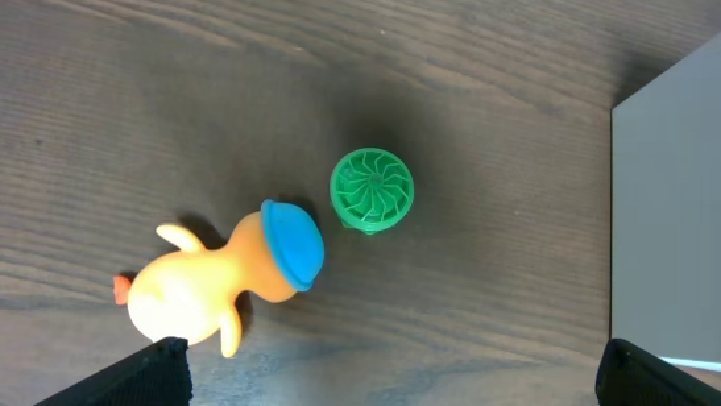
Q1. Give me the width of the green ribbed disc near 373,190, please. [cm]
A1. That'd be about 5.3 centimeters.

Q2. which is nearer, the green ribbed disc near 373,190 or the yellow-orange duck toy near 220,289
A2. The yellow-orange duck toy is nearer the lens.

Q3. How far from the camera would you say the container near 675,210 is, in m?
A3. Around 0.250 meters.

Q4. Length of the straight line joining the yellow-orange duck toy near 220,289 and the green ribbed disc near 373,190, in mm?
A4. They're about 102 millimeters apart.

